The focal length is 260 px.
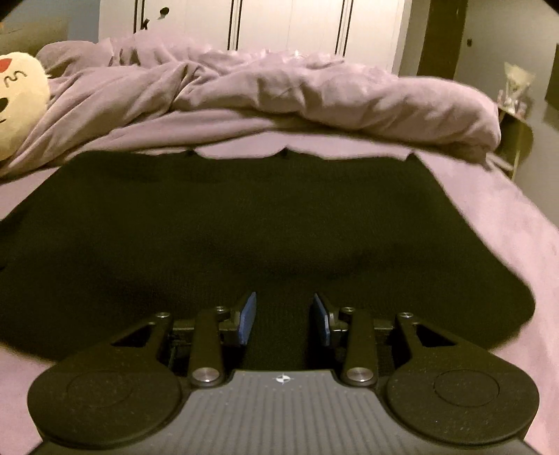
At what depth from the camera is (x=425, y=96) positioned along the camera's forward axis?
1.386 ft

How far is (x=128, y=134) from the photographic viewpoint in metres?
0.385

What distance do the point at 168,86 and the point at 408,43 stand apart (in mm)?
3636

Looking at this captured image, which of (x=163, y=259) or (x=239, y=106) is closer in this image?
(x=163, y=259)

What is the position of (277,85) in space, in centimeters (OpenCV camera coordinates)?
(-1.1, -27.7, 42.6)

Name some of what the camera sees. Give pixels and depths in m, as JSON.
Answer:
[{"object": "bunched duvet", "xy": [314, 94], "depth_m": 0.431}]

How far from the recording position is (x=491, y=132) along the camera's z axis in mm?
434

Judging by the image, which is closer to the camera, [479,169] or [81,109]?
[81,109]

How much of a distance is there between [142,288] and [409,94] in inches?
21.29

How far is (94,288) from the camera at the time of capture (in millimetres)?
145

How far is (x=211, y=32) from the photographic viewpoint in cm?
141.5

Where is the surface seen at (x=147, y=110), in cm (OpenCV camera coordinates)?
(-25.7, -24.0, 40.7)

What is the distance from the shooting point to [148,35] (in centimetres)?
59.9

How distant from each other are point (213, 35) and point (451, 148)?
179.7 centimetres

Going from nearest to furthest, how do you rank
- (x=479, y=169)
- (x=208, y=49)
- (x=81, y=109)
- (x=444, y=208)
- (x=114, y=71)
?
(x=444, y=208) < (x=81, y=109) < (x=114, y=71) < (x=479, y=169) < (x=208, y=49)

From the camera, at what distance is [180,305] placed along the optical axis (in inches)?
5.80

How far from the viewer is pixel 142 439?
0.106ft
